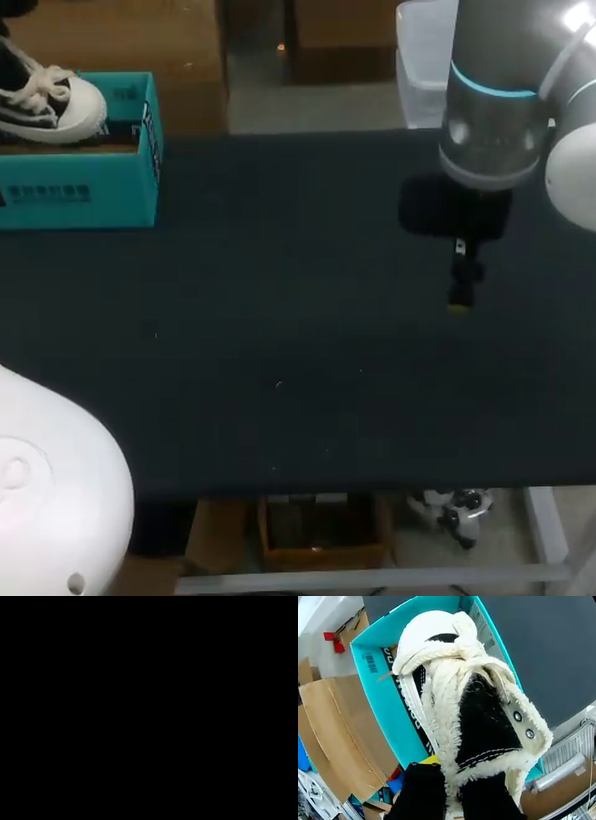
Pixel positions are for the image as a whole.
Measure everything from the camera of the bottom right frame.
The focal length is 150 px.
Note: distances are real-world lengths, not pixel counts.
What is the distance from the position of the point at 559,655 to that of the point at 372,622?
51.3 centimetres

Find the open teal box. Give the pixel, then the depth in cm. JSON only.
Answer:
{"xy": [379, 664], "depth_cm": 26.7}

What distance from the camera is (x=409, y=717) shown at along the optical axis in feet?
1.002

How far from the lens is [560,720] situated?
318 millimetres

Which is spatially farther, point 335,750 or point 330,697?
point 330,697

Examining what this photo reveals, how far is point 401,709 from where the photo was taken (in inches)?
11.36

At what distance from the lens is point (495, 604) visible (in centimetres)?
27.8

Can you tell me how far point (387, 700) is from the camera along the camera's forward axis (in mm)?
260

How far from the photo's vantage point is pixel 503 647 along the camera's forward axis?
6.81 inches

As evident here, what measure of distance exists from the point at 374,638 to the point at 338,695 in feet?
1.266

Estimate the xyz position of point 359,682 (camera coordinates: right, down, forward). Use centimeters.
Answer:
(-41.3, -10.9, 60.9)

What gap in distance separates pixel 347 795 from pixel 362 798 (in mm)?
175

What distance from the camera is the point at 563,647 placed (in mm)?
274

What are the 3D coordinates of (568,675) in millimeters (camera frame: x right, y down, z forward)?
(316, -77, 288)

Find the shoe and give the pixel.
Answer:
(468, 691)

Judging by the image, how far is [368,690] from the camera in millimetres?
222

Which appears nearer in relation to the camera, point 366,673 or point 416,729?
point 366,673

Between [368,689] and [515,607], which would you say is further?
[515,607]

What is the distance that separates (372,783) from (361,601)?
913 mm
